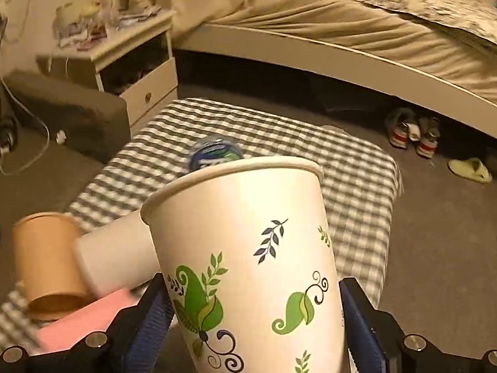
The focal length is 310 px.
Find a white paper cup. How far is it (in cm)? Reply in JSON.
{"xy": [238, 231], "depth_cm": 8.1}
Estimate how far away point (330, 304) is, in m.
0.088
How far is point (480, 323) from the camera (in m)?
0.739
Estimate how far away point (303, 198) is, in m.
0.090
